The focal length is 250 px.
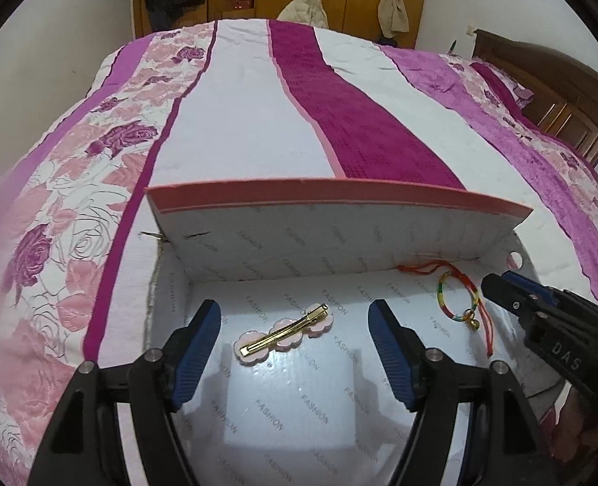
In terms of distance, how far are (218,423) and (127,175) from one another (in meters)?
0.245

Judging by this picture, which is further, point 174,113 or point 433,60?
point 433,60

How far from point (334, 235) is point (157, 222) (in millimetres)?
97

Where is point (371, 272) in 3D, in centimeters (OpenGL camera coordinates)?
(5.5, -2.2, -18.6)

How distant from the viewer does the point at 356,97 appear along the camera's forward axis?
0.448m

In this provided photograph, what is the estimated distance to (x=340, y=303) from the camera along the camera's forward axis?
0.545ft

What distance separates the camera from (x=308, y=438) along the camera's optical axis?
109 millimetres

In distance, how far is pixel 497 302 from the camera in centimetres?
12.8

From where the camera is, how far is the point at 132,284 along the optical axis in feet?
0.489

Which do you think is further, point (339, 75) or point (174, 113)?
point (339, 75)

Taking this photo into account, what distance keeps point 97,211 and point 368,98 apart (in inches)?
20.52

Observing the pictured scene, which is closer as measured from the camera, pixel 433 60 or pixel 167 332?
pixel 167 332

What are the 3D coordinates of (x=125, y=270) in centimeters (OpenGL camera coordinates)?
(-13.0, -2.0, -15.4)

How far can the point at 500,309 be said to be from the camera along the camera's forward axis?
0.562 ft

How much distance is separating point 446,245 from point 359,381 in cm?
12.4

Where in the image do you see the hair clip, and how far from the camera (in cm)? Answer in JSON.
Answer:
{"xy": [284, 338], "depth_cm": 14.2}

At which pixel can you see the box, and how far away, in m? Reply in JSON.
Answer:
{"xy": [263, 414], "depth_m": 0.115}

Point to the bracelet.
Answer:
[456,294]

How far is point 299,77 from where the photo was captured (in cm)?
51.3

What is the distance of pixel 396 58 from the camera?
2.437 ft

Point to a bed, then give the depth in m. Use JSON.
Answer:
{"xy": [254, 104], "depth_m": 0.359}
